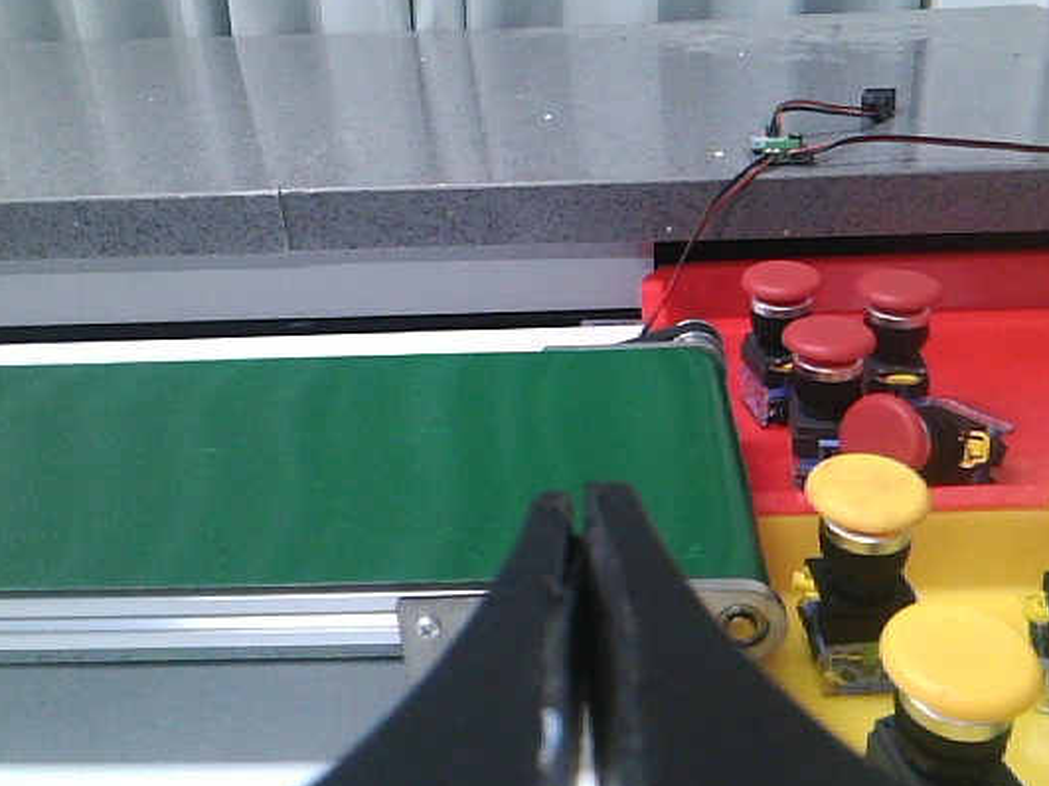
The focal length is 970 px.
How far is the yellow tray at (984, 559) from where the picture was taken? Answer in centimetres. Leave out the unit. 37.6
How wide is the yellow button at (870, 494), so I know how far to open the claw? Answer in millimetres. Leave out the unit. 37
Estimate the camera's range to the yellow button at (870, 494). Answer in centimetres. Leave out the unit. 30.8
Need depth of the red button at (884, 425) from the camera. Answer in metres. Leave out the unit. 0.393
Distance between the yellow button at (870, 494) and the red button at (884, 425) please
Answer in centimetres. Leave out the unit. 9.1
